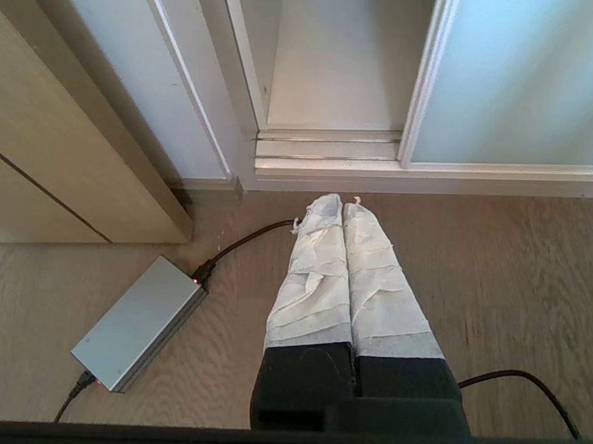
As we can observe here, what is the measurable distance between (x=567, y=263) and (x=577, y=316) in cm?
9.7

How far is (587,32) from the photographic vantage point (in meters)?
0.479

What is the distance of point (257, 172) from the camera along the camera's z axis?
2.570 ft

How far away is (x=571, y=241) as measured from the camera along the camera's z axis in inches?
29.29

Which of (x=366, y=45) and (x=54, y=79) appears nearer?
(x=54, y=79)

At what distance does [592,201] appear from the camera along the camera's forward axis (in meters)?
0.776

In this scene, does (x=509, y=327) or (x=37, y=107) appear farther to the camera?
(x=509, y=327)

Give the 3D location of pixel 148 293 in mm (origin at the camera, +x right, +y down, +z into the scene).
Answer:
(-255, 124, 694)

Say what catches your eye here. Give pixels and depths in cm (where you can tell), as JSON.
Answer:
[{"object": "grey box", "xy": [142, 320], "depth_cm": 67.3}, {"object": "black cable", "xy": [244, 241]}, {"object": "wood floor", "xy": [552, 290], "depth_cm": 70.7}]

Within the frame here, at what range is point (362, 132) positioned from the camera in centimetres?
79.2

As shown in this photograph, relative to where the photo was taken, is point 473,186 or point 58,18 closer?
point 58,18

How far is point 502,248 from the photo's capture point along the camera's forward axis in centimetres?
74.5

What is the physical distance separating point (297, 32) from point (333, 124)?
0.274m

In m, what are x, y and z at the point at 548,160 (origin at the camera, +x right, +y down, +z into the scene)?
(0.452, -0.111, 0.710)

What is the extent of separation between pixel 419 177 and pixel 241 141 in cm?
34.0

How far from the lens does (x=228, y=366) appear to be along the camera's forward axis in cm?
67.8

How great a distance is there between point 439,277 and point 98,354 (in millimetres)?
600

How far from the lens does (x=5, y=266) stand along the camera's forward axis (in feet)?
2.601
